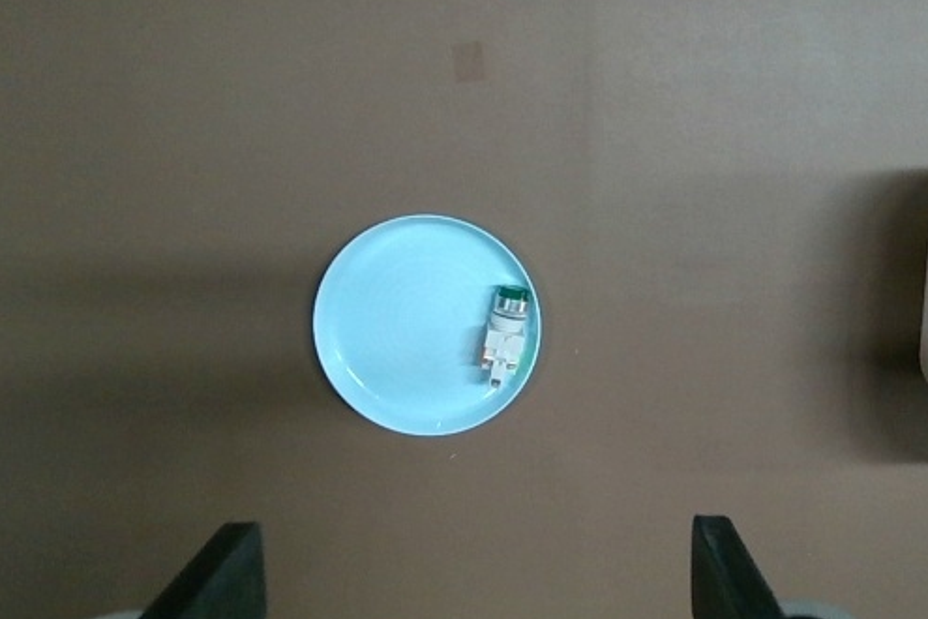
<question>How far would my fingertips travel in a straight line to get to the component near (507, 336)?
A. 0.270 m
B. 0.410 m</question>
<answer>B.</answer>
